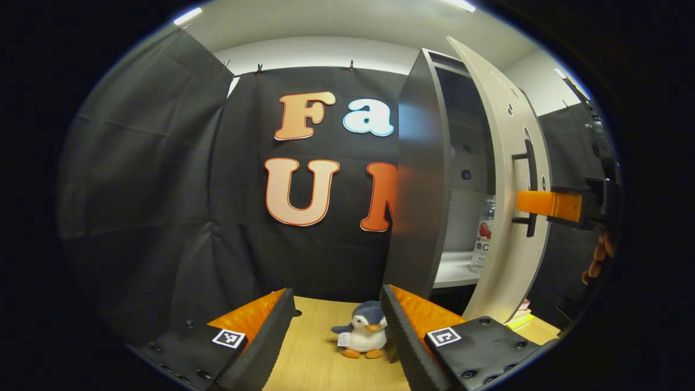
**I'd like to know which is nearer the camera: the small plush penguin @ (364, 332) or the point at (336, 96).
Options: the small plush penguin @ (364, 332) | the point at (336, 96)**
the small plush penguin @ (364, 332)

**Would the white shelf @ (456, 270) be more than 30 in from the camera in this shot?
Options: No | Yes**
No

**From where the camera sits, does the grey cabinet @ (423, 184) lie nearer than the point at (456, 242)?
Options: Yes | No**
Yes

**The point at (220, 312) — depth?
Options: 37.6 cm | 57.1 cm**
57.1 cm

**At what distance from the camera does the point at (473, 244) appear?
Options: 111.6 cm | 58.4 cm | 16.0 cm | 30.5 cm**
58.4 cm

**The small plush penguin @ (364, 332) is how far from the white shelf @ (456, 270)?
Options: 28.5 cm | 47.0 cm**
28.5 cm

